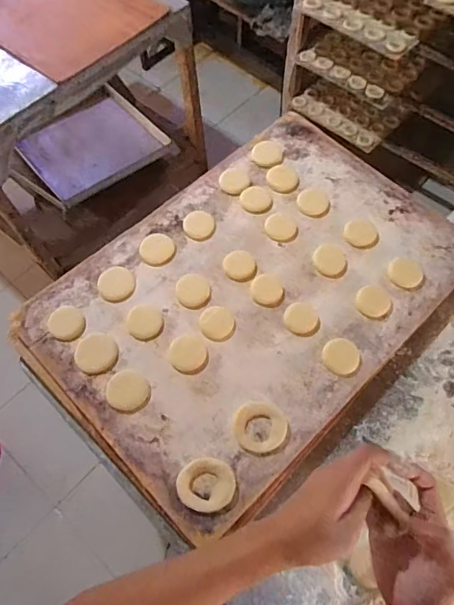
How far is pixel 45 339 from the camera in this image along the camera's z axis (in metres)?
0.635

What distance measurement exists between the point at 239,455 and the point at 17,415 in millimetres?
1262

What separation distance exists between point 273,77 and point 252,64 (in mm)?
125

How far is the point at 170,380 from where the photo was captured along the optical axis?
59.8 cm

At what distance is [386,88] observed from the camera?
1662mm

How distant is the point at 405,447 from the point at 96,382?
1.394 ft

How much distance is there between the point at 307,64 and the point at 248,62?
73.2 centimetres

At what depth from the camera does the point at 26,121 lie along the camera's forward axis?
123.2 cm

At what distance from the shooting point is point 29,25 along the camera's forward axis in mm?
1354

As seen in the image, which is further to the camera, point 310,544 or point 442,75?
point 442,75

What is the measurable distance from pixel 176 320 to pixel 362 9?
1453mm

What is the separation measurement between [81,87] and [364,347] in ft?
3.822

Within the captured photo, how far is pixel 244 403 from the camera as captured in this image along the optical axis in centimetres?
57.8

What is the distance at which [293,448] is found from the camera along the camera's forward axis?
0.556 meters

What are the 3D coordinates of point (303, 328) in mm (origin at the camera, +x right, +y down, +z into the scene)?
(111, 38, 630)

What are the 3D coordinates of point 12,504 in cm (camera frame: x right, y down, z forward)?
(-71.4, 67.5, 145.8)

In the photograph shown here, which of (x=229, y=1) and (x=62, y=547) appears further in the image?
(x=229, y=1)

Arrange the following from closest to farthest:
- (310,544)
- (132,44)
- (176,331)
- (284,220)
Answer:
(310,544)
(176,331)
(284,220)
(132,44)

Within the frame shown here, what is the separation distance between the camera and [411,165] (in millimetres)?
1792

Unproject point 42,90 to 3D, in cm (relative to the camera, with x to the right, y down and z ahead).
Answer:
(-50.3, -58.0, 124.5)

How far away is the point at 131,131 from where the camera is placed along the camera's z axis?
209.0cm

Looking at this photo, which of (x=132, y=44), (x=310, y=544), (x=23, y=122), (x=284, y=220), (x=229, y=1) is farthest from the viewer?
(x=229, y=1)

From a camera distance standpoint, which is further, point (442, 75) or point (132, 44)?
point (442, 75)
